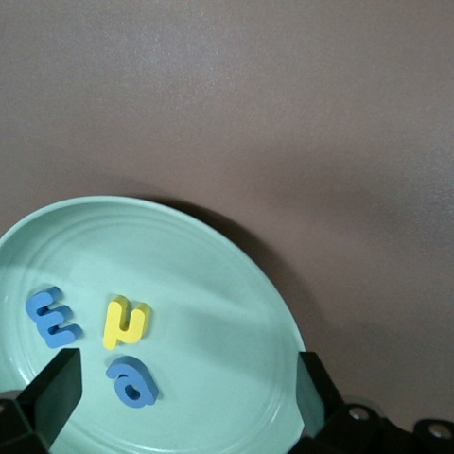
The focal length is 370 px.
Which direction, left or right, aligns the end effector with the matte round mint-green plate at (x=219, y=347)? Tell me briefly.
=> Going by the photo, right.
